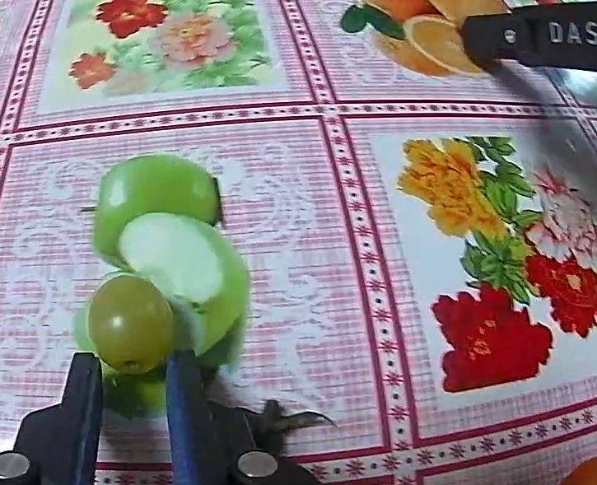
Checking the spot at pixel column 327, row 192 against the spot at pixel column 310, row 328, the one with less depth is the spot at pixel column 310, row 328.
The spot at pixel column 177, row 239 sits 150 millimetres from the camera.
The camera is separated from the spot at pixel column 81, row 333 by 129 millimetres.
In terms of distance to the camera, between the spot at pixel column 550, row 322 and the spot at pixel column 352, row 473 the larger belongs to the spot at pixel column 550, row 322.
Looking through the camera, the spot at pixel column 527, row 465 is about 121 millimetres away.
